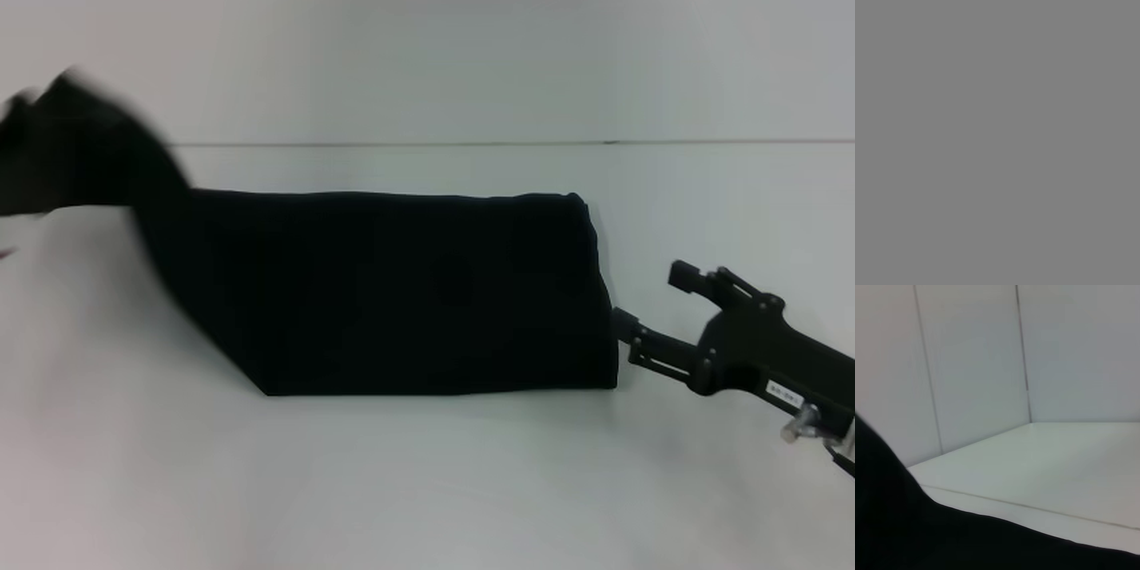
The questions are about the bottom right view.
Find the distance between point [1040, 311] and the camera.
[1] 241.5 centimetres
[2] 114.9 centimetres
[3] 54.7 centimetres
2
Find the distance between point [935, 460] and the pale panelled wall near [1078, 351].
[1] 185.5 centimetres
[2] 100.1 centimetres
[3] 29.1 centimetres
[4] 54.0 centimetres
4
Which is more close to camera, point [937, 352] or point [1047, 388]?
[1] point [1047, 388]
[2] point [937, 352]
2
